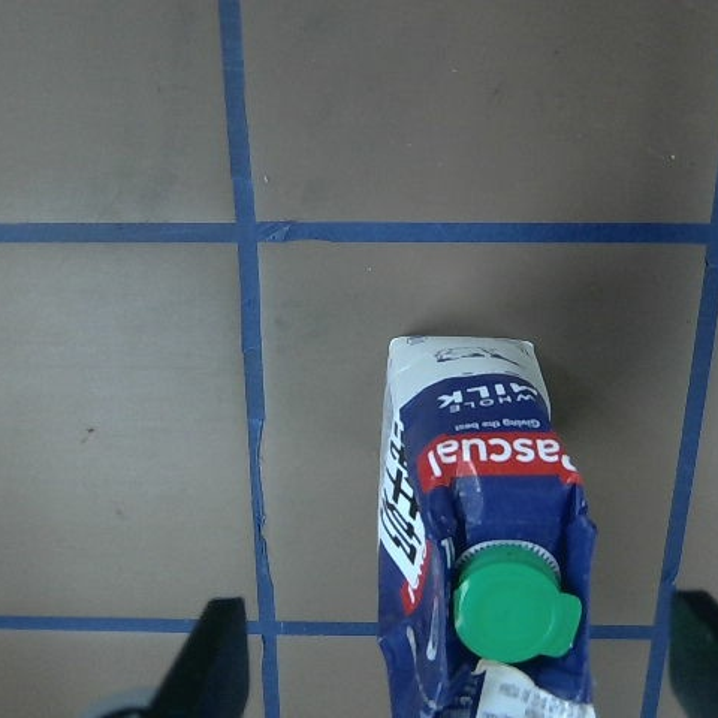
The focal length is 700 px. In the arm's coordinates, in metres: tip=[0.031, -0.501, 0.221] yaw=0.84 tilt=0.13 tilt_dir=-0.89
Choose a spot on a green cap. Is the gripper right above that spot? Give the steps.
Green cap: pixel (513, 617)
Where the gripper would land: (447, 538)
Gap right in the picture: about 0.018 m
Gap up in the picture: about -0.020 m
Picture right, in the arm's axes = (cos(yaw), sin(yaw)) = (cos(0.84), sin(0.84)) = (0.667, 0.745)
Picture up, in the arm's axes = (-sin(yaw), cos(yaw)) = (-0.745, 0.667)
Move = gap right * picture right + gap up * picture up = 0.018 * (0.667, 0.745) + (-0.020) * (-0.745, 0.667) = (0.027, 0.000) m
New position = tip + move = (0.031, -0.501) + (0.027, 0.000) = (0.058, -0.501) m
Length of the move = sqrt(0.027^2 + 0.000^2) = 0.027 m
Lined up (within 0.02 m)? 0.027 >= 0.02, so no
